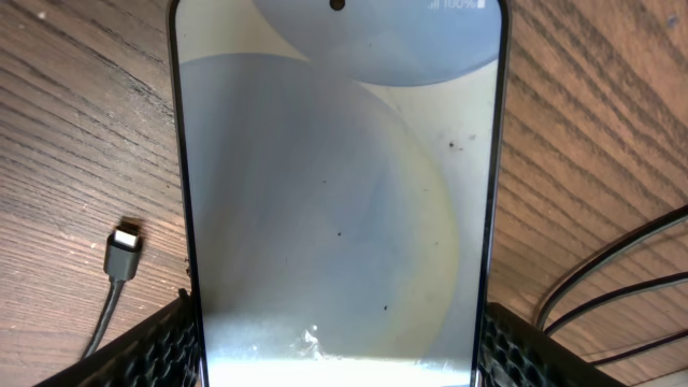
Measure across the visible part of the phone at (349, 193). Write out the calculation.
Physical span: about 7.1 cm
Endpoints: (183, 193), (495, 193)
Apparent span = 495 - 183 = 312 px
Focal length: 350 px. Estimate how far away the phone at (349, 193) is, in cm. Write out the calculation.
Distance from the camera = focal length * physical span / apparent span = 350 * 7.1 / 312 = 8.0 cm
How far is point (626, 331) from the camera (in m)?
0.26
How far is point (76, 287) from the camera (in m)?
0.15
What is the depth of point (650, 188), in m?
0.15
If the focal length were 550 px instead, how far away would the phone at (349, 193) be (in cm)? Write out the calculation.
Distance from the camera = focal length * physical span / apparent span = 550 * 7.1 / 312 = 12.5 cm
